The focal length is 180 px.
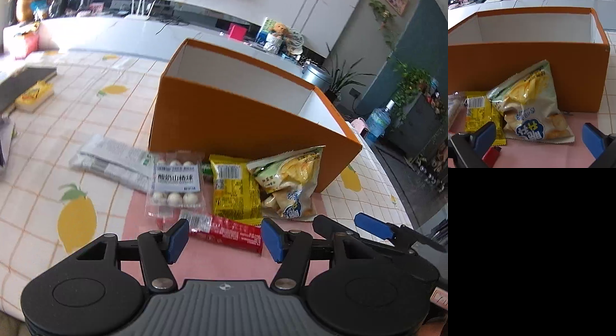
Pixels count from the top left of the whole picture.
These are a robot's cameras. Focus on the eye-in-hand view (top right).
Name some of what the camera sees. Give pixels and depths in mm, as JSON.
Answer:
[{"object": "yellow packet", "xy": [481, 115], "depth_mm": 254}, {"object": "open orange box", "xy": [519, 66], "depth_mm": 241}, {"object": "chip bag", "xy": [532, 106], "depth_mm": 219}, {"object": "red bar", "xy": [492, 154], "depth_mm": 217}]

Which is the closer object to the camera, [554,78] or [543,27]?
[554,78]

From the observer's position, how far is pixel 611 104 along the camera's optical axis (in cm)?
27.6

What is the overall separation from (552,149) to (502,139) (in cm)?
7.3

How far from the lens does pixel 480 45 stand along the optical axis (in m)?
0.23

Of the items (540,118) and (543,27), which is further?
(543,27)

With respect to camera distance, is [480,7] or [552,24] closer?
[552,24]

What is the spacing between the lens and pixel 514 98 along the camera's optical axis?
0.737 feet

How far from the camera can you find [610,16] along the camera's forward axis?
4.979 ft

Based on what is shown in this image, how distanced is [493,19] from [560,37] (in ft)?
0.57

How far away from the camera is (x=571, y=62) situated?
0.729ft

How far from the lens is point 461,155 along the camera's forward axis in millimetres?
74

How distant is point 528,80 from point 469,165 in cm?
16.8

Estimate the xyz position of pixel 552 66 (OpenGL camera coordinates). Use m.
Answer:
(0.027, 0.023, -0.231)

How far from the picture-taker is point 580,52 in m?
0.21

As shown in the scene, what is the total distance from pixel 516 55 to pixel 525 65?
1.9 cm

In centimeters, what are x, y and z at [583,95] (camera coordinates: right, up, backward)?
(7.5, -1.7, -25.1)

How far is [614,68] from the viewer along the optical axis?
359 millimetres
